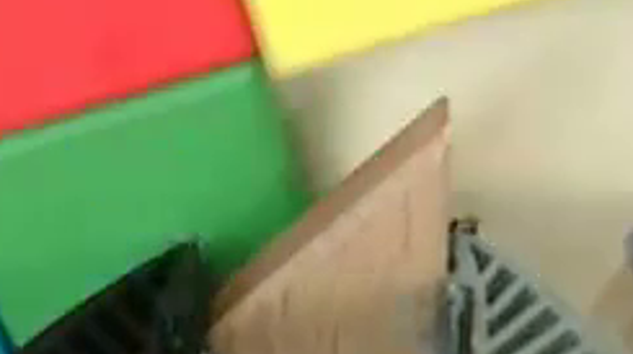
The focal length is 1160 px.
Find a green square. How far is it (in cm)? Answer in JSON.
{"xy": [60, 205], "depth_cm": 11.8}
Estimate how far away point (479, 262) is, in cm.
11.6
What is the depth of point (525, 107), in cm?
12.2
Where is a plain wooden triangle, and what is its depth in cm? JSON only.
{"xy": [324, 321], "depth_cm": 11.5}
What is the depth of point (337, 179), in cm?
12.5
